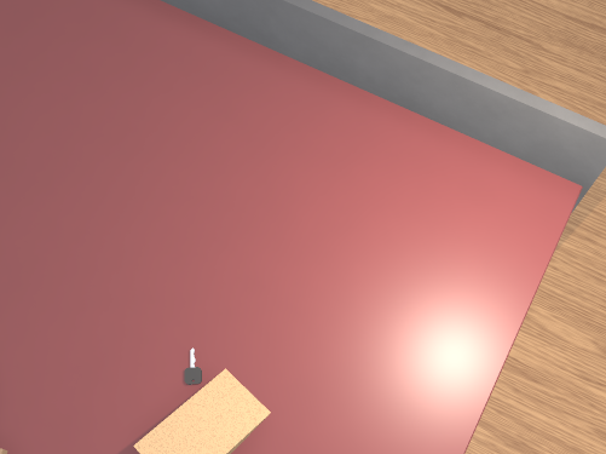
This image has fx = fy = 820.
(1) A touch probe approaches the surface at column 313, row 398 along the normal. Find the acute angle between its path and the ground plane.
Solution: 90 deg
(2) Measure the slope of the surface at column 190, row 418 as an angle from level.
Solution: 19 deg
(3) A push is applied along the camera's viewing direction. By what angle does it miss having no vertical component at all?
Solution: 67 deg
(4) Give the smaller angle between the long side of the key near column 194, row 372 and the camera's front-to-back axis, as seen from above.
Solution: 2 deg
